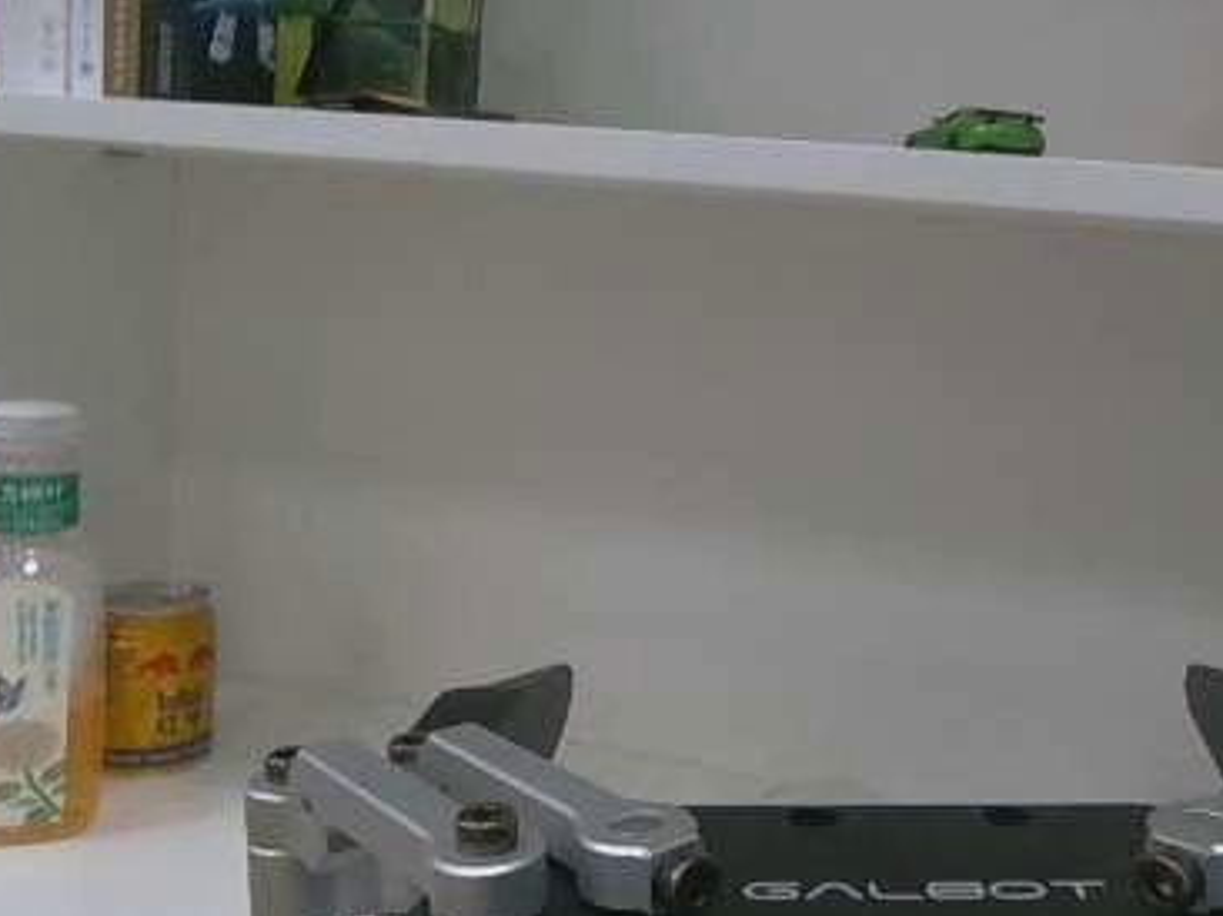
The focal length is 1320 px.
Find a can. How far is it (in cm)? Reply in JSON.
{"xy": [158, 623], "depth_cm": 68.1}
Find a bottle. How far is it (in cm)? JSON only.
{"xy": [25, 763], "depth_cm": 60.2}
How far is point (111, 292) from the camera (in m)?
0.77
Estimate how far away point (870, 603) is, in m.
0.73
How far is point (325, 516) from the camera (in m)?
0.81
